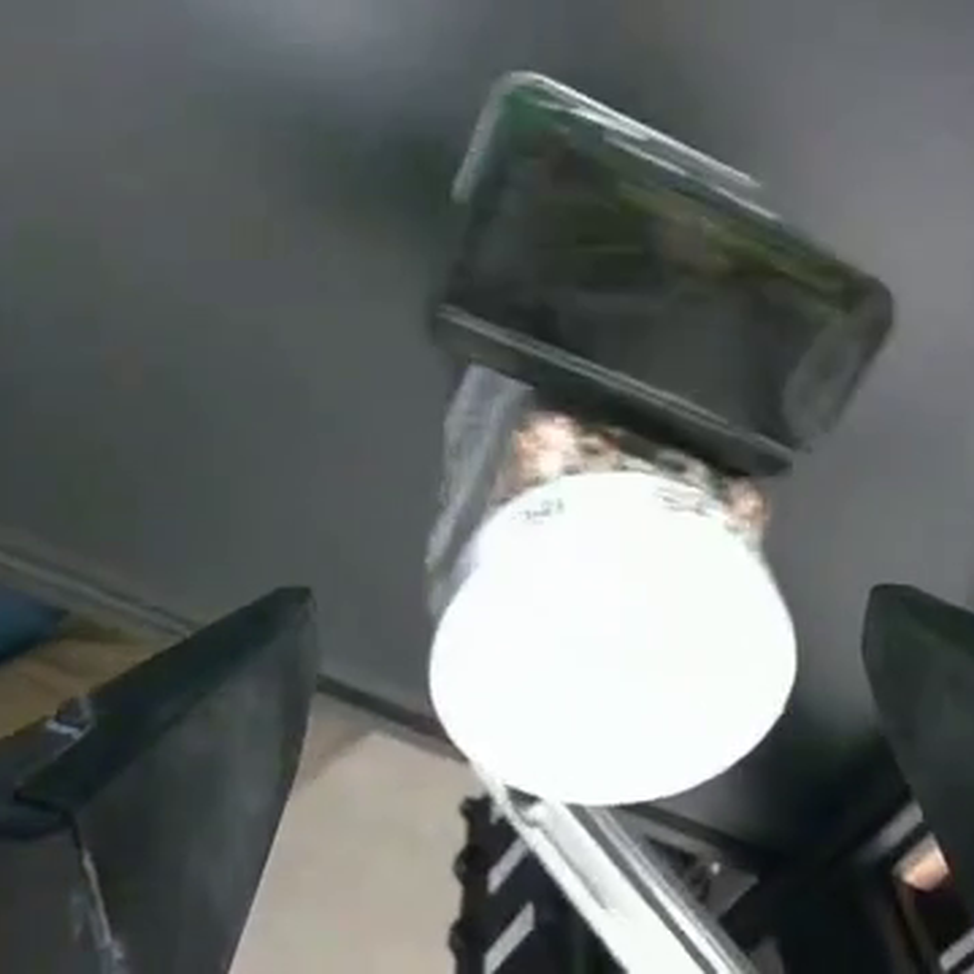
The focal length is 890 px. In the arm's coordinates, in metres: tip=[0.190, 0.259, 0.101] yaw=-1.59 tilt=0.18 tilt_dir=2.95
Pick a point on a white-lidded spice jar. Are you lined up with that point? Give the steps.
White-lidded spice jar: pixel (612, 645)
Going straight down, the gripper lands at: (607, 566)
Error right in the image ≈ 0.001 m
Error up in the image ≈ -0.012 m
Image right, in the arm's axes = (cos(yaw), sin(yaw)) = (cos(-1.59), sin(-1.59)) = (-0.019, -1.000)
Image up, in the arm's axes = (-sin(yaw), cos(yaw)) = (1.000, -0.019)
Move = error right · image right + error up · image up = 0.001 · (-0.019, -1.000) + (-0.012) · (1.000, -0.019) = (-0.012, -0.001) m
Target = tip + move = (0.190, 0.259) + (-0.012, -0.001) = (0.178, 0.258) m
Distance to move = √((-0.012)² + (-0.001)²) = 0.012 m
Lined up (within 0.02 m)? 0.012 < 0.02, so yes
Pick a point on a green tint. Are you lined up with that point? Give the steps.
Green tint: pixel (656, 258)
Going straight down, the gripper lands at: (607, 566)
Error right in the image ≈ 0.005 m
Error up in the image ≈ 0.036 m
Image right, in the arm's axes = (cos(yaw), sin(yaw)) = (cos(-1.59), sin(-1.59)) = (-0.019, -1.000)
Image up, in the arm's axes = (-sin(yaw), cos(yaw)) = (1.000, -0.019)
Move = error right · image right + error up · image up = 0.005 · (-0.019, -1.000) + 0.036 · (1.000, -0.019) = (0.036, -0.006) m
Target = tip + move = (0.190, 0.259) + (0.036, -0.006) = (0.226, 0.253) m
Distance to move = √(0.036² + (-0.006)²) = 0.036 m
Lined up (within 0.02 m)? 0.036 ≥ 0.02, so no
